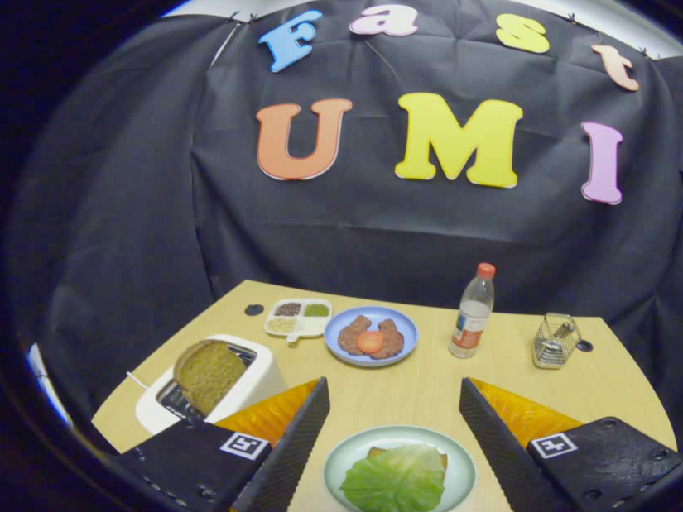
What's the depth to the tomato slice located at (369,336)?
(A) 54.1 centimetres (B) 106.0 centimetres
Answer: A
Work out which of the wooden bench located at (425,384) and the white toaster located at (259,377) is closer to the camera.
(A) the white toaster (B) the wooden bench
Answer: A
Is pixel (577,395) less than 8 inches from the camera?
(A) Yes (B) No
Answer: B
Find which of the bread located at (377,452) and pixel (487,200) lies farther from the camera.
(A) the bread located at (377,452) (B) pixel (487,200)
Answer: B
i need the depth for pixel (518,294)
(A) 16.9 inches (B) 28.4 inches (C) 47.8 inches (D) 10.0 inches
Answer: B
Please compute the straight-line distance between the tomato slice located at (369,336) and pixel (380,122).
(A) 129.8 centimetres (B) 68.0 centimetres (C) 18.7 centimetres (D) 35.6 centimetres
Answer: B
